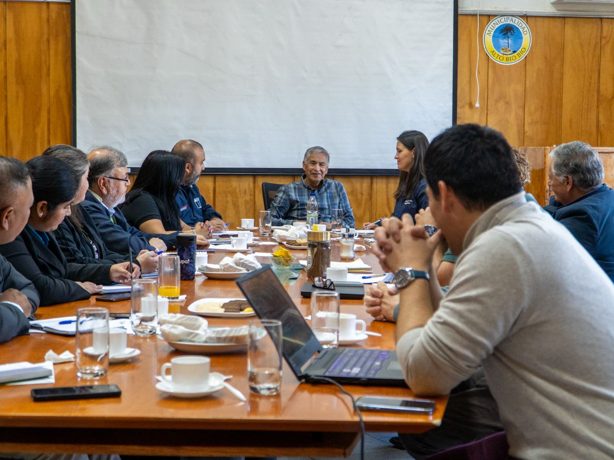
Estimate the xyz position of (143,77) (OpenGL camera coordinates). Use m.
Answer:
(-1.39, 1.29, -5.67)

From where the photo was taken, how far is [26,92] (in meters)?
5.63

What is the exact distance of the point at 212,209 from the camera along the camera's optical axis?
219 inches

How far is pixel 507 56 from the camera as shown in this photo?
5890 millimetres

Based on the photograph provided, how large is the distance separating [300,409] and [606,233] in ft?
7.38

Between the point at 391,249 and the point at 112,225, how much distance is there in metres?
2.19

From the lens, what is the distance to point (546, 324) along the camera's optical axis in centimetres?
122

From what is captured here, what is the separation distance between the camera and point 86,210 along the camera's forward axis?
3230 mm

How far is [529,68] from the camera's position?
234 inches

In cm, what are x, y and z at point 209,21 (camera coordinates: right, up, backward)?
(-83, 178, -569)

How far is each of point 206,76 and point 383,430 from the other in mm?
4987

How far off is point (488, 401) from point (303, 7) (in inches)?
184

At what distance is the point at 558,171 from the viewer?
327 cm

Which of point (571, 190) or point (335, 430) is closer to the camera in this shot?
point (335, 430)

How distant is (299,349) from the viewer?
140 centimetres

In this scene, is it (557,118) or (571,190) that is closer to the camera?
(571,190)

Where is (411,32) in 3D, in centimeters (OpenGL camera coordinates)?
(92, 173, -581)

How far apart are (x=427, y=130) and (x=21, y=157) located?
3.51m

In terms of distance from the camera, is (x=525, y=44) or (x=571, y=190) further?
(x=525, y=44)

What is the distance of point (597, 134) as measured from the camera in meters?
6.03

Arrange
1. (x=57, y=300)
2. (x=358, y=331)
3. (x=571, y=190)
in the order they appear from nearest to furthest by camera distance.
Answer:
(x=358, y=331) < (x=57, y=300) < (x=571, y=190)

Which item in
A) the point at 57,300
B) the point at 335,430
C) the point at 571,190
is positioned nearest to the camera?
the point at 335,430

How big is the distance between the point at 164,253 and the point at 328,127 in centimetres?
294
